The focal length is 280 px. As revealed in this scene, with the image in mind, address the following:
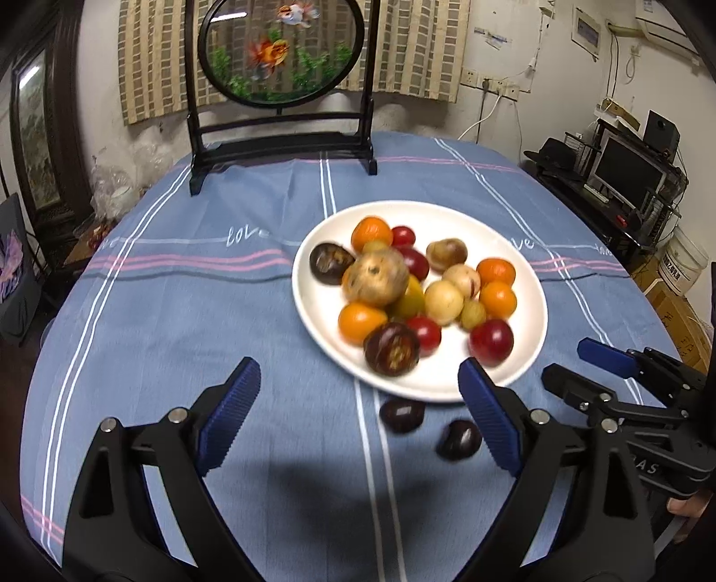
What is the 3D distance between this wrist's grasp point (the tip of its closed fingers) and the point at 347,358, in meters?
0.066

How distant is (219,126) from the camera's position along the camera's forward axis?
1.342 ft

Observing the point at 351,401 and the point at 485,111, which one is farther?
the point at 485,111

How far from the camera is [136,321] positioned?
0.219 m

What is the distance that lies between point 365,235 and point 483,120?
1142 mm

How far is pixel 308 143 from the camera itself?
48.8 centimetres

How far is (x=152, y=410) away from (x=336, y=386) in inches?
6.38

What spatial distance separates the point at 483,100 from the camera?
3.228 ft

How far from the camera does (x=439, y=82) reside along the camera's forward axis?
844 mm

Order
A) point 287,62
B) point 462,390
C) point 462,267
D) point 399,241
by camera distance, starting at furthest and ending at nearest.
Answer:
point 287,62 > point 399,241 > point 462,267 > point 462,390

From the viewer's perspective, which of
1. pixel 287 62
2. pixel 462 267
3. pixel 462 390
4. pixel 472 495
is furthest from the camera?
pixel 287 62

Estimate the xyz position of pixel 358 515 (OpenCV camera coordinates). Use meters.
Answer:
(0.000, 0.153, 0.134)

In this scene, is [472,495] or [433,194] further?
[433,194]

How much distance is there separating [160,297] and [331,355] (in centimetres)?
20.7

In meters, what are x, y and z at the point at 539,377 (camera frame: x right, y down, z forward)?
(0.171, 0.088, 0.209)

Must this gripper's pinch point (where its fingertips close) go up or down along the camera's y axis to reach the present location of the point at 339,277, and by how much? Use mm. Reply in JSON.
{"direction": "up", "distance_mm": 41}

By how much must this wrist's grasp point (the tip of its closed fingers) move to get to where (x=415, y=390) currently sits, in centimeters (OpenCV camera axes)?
(3.9, 3.7, 4.3)

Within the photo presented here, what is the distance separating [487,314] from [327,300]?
15.1 centimetres

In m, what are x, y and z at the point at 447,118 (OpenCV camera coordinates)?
(0.407, -0.757, 1.046)

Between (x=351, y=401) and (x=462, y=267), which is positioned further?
(x=462, y=267)

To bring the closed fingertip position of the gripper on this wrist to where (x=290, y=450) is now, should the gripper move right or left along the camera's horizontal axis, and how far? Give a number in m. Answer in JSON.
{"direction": "left", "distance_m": 0.047}

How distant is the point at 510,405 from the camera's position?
2.95 inches

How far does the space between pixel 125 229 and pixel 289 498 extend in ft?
1.391

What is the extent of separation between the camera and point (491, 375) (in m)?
0.199

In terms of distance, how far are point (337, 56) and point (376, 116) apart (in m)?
0.735

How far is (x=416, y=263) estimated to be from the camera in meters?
0.251

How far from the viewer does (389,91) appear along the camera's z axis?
2.974 ft
